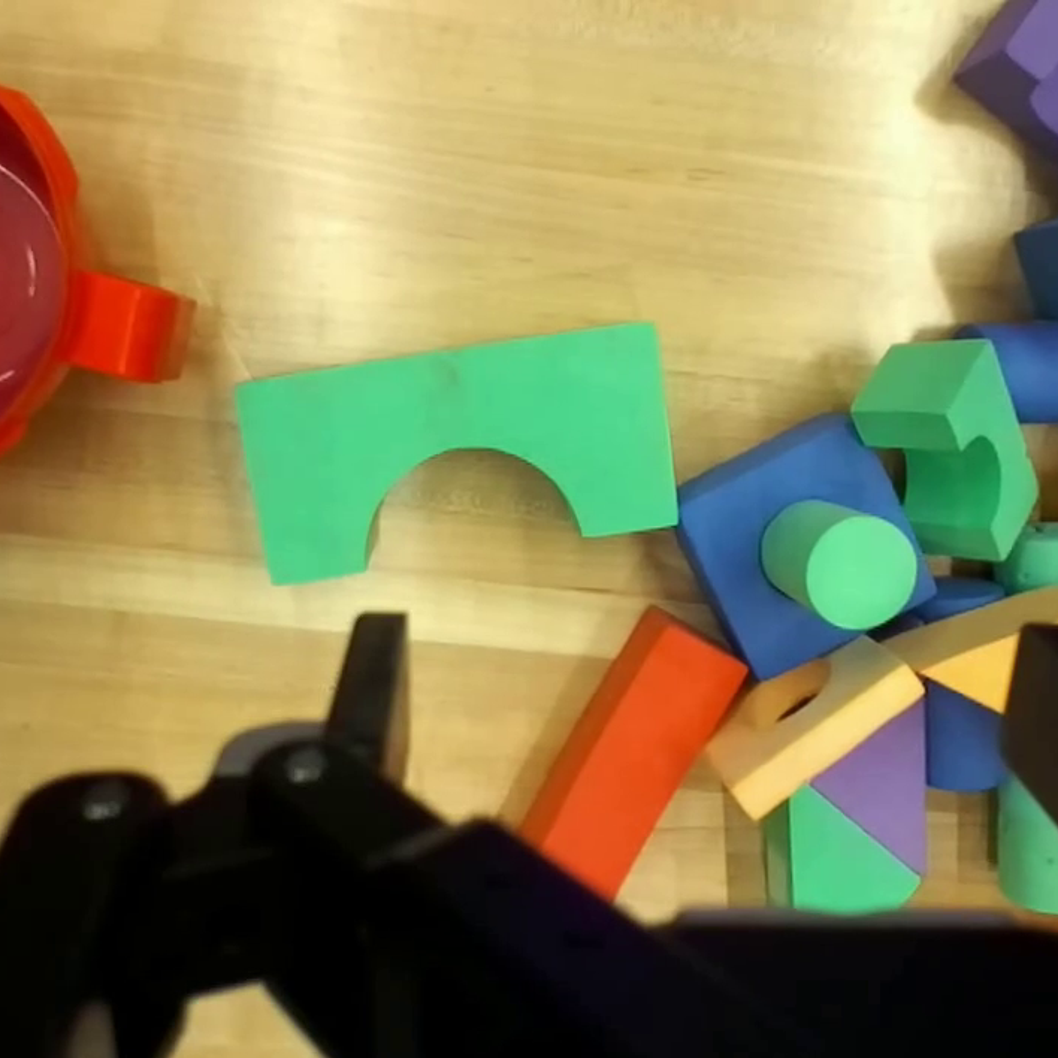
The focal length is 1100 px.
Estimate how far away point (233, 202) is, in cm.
41.2
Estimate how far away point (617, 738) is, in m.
0.415
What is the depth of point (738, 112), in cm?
41.7
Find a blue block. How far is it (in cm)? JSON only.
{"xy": [728, 544], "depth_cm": 40.5}
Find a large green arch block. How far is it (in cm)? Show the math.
Location: (465, 402)
Endpoints: (248, 485), (669, 422)
Apparent size = √((669 − 248)² + (485 − 422)²) = 426 px
Actual size ≈ 15.3 cm
Distance = focal length × actual size / apparent size = 1100 × 15.3 / 426 = 39.5 cm
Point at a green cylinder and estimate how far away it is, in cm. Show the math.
Location: (845, 570)
Endpoints: (771, 520), (907, 601)
Apparent size = √((907 − 771)² + (601 − 520)²) = 158 px
Actual size ≈ 5.6 cm
Distance = focal length × actual size / apparent size = 1100 × 5.6 / 158 = 39.0 cm
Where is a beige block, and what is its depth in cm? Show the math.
Location: (824, 732)
Endpoints: (720, 782), (895, 651)
Apparent size = √((895 − 720)² + (782 − 651)²) = 219 px
Actual size ≈ 7.7 cm
Distance = focal length × actual size / apparent size = 1100 × 7.7 / 219 = 38.7 cm
